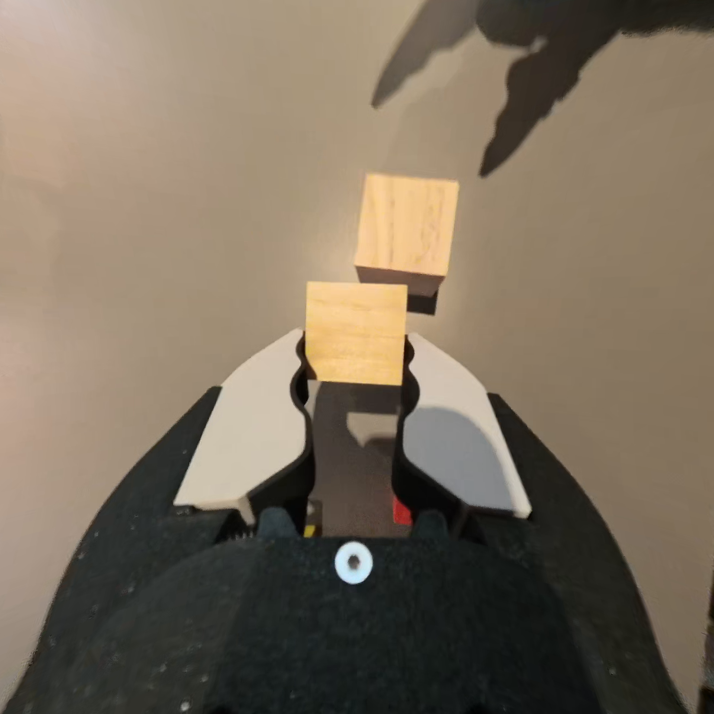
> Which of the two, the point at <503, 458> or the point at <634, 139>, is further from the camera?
the point at <634, 139>
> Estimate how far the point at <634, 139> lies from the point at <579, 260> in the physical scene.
88 millimeters
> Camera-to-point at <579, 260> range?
202 millimeters
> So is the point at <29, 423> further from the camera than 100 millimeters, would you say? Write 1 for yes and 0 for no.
1
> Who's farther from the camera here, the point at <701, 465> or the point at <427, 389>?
the point at <701, 465>
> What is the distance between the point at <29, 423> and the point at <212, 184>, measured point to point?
233 millimeters
